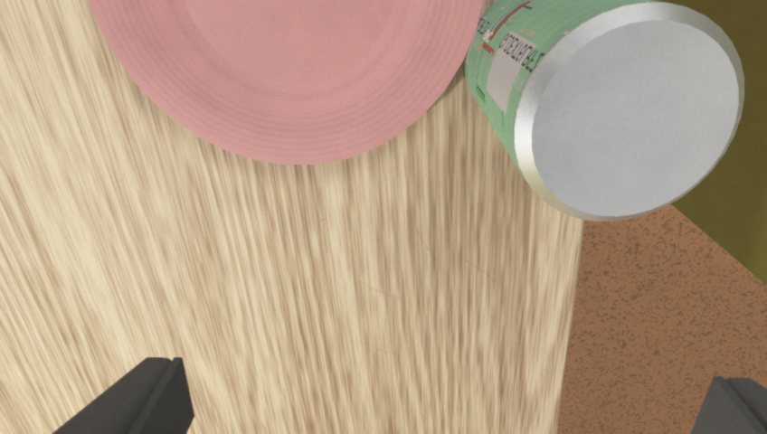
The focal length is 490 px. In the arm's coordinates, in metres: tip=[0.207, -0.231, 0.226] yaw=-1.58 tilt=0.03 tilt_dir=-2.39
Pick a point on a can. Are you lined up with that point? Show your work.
Can: pixel (607, 99)
Where the gripper would land: (410, 127)
Offset right in the picture ≈ 0.051 m
Offset up in the picture ≈ 0.044 m
Picture right, in the arm's axes = (cos(yaw), sin(yaw)) = (cos(-1.58), sin(-1.58)) = (-0.009, -1.000)
Picture up, in the arm's axes = (-sin(yaw), cos(yaw)) = (1.000, -0.009)
Move = offset right × picture right + offset up × picture up = 0.051 × (-0.009, -1.000) + 0.044 × (1.000, -0.009) = (0.044, -0.051) m
Goal = tip + move = (0.207, -0.231) + (0.044, -0.051) = (0.251, -0.282) m
Distance to move = √(0.044² + (-0.051)²) = 0.067 m
Lined up (within 0.02 m)? 0.067 ≥ 0.02, so no
